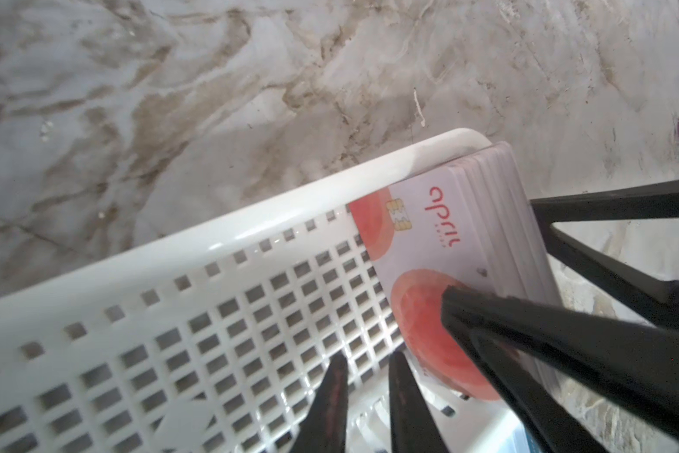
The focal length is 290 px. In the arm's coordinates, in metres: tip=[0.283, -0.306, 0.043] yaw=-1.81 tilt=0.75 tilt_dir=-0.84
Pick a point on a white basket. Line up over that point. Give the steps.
White basket: at (171, 348)
Going straight down, the gripper lands at: (334, 349)
Gap right in the image ≈ -0.056 m
Gap up in the image ≈ 0.009 m
Image right, in the arm's axes = (cos(yaw), sin(yaw)) = (cos(-1.81), sin(-1.81)) = (-0.237, -0.972)
Image up, in the arm's axes = (-sin(yaw), cos(yaw)) = (0.972, -0.237)
Move = gap right * image right + gap up * image up = -0.056 * (-0.237, -0.972) + 0.009 * (0.972, -0.237) = (0.022, 0.052) m
Target = tip + move = (0.283, -0.306) + (0.022, 0.052) = (0.305, -0.254) m
Distance to move = sqrt(0.022^2 + 0.052^2) = 0.056 m
Lined up to begin with (within 0.02 m)? 0.056 >= 0.02, so no
